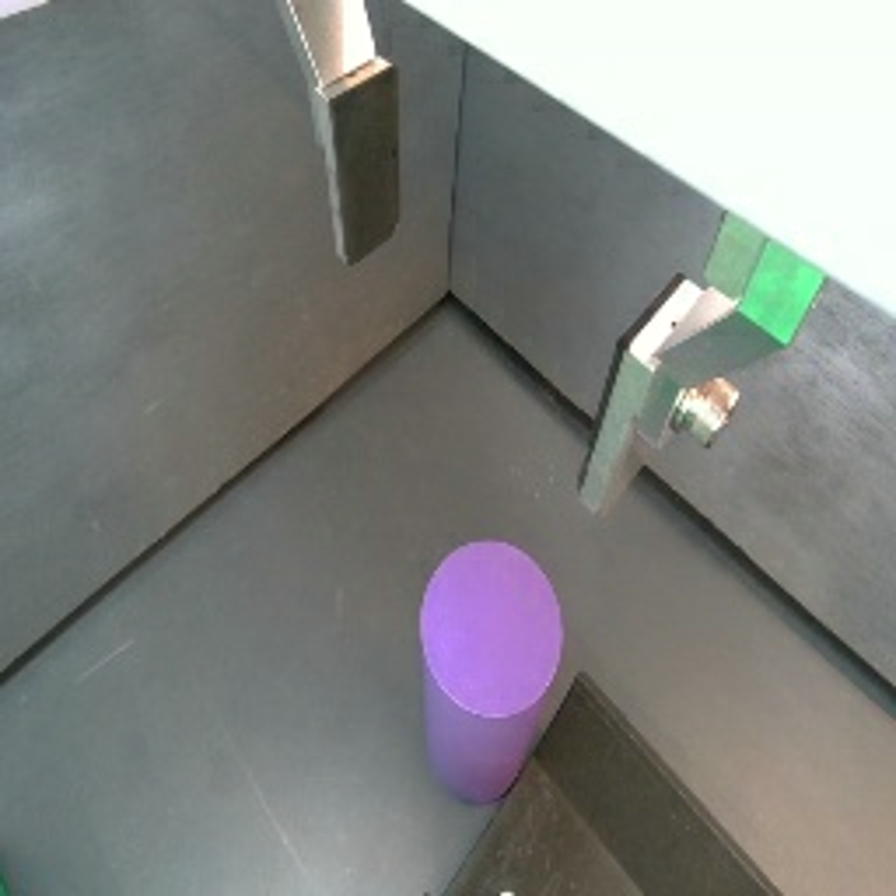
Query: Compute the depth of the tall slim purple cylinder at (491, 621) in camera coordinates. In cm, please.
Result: around 19.2 cm
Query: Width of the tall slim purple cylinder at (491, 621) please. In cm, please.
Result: around 4.4 cm
